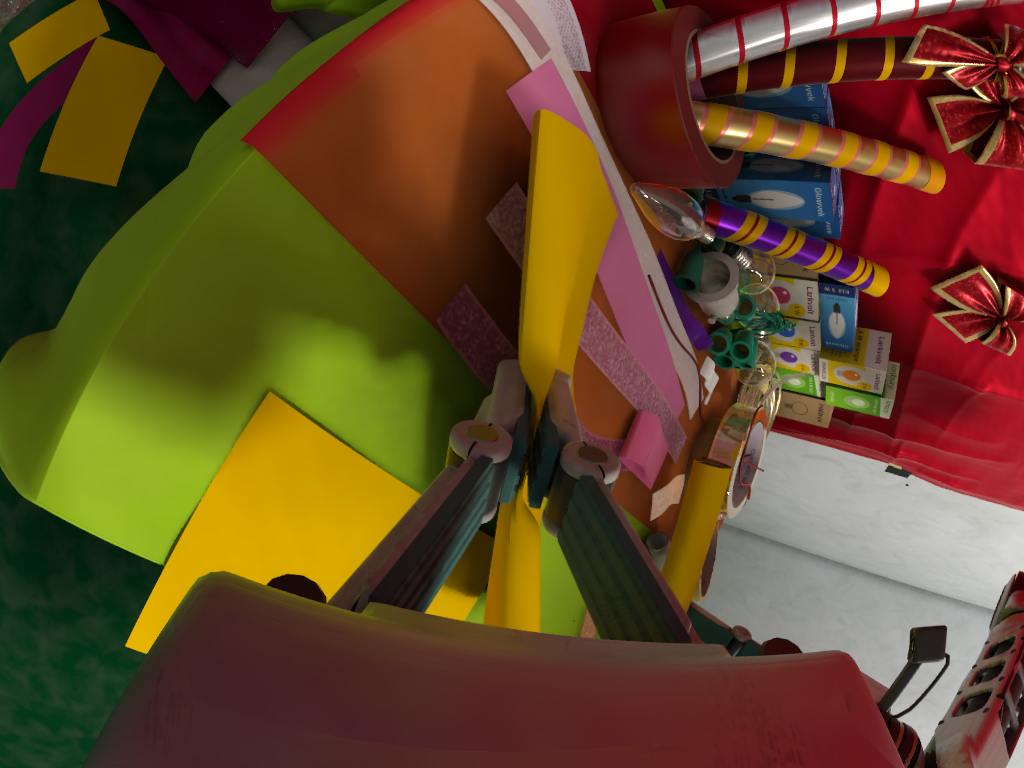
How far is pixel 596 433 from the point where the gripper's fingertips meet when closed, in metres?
0.100

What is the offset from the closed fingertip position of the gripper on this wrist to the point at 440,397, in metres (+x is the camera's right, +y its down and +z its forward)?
(-0.034, -0.004, 0.007)

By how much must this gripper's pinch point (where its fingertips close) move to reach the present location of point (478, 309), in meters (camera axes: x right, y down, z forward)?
(-0.019, -0.039, 0.009)

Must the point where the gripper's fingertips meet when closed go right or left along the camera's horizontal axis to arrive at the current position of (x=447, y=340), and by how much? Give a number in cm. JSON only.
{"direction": "left", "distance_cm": 3.1}

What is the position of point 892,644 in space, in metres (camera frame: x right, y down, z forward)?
(1.271, 0.870, 1.022)

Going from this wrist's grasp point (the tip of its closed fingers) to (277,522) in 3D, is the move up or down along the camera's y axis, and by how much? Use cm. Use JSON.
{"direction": "down", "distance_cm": 3.6}

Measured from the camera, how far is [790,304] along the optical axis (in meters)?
0.377

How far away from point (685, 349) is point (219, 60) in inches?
22.98

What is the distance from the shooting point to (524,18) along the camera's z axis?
16.1 cm

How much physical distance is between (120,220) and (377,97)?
44.8 cm

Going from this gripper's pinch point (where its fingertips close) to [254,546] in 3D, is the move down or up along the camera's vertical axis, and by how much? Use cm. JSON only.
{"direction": "down", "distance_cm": 4.4}

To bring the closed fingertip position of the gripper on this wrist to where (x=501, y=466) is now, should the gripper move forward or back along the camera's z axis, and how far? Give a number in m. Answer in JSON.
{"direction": "back", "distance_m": 0.050}

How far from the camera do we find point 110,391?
0.309 ft

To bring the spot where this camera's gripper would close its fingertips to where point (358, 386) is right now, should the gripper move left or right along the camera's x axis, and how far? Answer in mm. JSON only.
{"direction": "left", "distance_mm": 58}

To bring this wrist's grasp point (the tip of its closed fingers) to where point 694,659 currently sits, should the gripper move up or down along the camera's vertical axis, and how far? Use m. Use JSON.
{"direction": "down", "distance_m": 0.026}

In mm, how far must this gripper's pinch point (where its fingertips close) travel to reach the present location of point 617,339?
104

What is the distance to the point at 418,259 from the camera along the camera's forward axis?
159mm

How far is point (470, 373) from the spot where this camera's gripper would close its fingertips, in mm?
31

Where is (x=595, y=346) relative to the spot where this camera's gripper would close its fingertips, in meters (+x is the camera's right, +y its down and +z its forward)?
(0.037, -0.029, 0.070)

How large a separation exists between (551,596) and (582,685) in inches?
9.66
